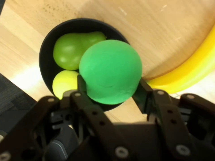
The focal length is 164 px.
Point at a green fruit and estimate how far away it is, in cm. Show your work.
Pixel: (69, 52)
Edges: (57, 65), (87, 32)
Apparent size = √((87 − 57)² + (65 − 32)²) = 45 px
Actual size ≈ 7.6 cm
Distance from the camera = focal length × actual size / apparent size = 164 × 7.6 / 45 = 27.7 cm
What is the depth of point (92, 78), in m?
0.148
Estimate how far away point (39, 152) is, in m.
0.076
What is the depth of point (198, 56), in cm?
25.2
